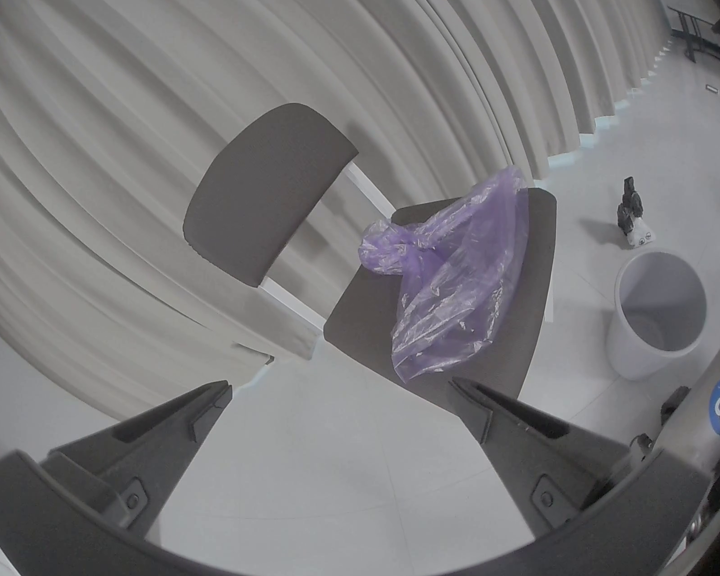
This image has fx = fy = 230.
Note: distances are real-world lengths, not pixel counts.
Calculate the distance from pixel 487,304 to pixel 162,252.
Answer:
approximately 96.4 centimetres
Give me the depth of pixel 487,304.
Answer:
approximately 26.0 centimetres
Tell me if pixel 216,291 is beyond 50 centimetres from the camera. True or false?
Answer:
true
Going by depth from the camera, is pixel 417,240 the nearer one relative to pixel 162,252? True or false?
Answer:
true
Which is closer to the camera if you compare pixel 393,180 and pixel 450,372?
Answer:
pixel 450,372
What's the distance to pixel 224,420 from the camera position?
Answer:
approximately 122.5 centimetres
